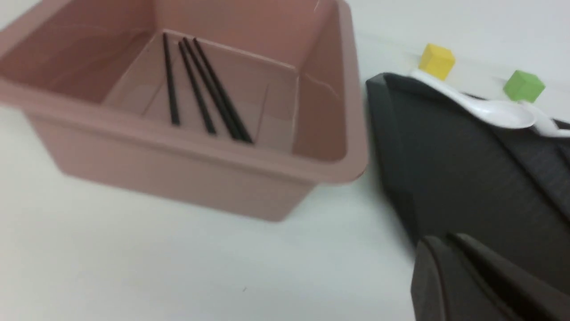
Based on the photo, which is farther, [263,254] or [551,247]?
[551,247]

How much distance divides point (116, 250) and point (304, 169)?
129mm

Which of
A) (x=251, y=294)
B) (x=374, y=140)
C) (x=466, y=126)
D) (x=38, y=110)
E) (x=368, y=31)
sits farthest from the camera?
(x=368, y=31)

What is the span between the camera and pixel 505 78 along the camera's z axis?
0.630 m

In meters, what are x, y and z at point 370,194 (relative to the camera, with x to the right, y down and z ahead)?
(0.074, 0.025, 0.354)

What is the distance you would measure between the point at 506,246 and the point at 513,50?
39.9cm

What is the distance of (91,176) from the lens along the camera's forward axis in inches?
10.74

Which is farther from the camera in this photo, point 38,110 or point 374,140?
point 374,140

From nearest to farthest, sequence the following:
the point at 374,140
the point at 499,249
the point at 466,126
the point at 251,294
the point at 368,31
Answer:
the point at 251,294
the point at 499,249
the point at 374,140
the point at 466,126
the point at 368,31

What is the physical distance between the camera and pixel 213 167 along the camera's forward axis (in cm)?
24.0

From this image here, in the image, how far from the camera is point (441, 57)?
20.65 inches

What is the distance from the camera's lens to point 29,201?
0.259m

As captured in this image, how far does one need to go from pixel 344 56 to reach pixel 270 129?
0.317 ft

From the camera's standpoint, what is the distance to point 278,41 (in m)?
0.458

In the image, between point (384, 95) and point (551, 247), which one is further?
point (384, 95)

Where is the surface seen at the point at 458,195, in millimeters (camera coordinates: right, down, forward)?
(162, 28, 382)

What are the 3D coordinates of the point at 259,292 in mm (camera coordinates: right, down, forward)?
(-18, 81, 257)

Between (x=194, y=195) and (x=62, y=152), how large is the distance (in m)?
0.085

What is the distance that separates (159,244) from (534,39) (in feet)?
2.030

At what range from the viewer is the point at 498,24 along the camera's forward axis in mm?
590

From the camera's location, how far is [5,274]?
0.222 m

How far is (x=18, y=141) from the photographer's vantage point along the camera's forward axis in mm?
291

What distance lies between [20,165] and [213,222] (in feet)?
0.447
